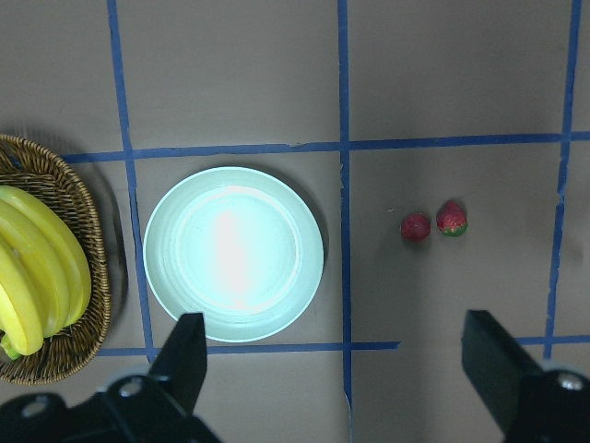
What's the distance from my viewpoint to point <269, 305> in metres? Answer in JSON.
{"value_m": 0.497}
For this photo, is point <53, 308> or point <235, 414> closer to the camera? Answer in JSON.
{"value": "point <53, 308>"}
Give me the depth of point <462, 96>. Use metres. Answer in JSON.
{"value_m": 0.457}
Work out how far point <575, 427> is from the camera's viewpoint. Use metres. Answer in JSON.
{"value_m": 0.081}
